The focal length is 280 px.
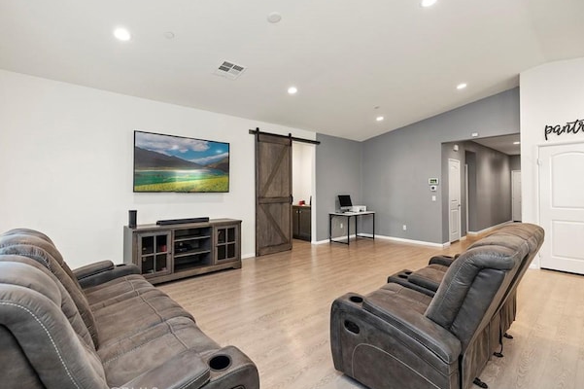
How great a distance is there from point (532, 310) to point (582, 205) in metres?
2.49

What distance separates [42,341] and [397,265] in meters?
4.98

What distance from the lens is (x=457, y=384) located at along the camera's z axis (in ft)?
5.02

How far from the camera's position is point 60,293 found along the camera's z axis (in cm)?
121

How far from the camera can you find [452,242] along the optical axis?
7.05m

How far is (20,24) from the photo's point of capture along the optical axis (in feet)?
8.87

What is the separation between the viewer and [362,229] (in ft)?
26.3

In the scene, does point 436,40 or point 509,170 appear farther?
point 509,170

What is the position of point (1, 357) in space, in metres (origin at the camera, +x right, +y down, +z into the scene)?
(-0.81, 0.45, 0.80)

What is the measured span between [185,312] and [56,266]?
78 centimetres

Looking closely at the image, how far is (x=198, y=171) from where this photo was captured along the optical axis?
4747 mm

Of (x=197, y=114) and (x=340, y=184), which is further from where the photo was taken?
(x=340, y=184)

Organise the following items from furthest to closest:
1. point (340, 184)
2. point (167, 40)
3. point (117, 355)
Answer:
point (340, 184), point (167, 40), point (117, 355)

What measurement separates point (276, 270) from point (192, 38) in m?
3.45

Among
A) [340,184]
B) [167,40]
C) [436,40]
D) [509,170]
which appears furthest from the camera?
[509,170]

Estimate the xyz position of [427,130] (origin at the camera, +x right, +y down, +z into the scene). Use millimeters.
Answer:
(3233, -1521, 6682)

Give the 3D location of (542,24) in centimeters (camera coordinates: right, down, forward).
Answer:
(321, -217, 355)

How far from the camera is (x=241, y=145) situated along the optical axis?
17.8 ft

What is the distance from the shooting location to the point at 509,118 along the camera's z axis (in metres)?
5.43

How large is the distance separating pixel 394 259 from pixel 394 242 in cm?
175

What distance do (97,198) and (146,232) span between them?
85cm

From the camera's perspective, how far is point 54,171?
11.8ft

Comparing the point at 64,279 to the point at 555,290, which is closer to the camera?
the point at 64,279
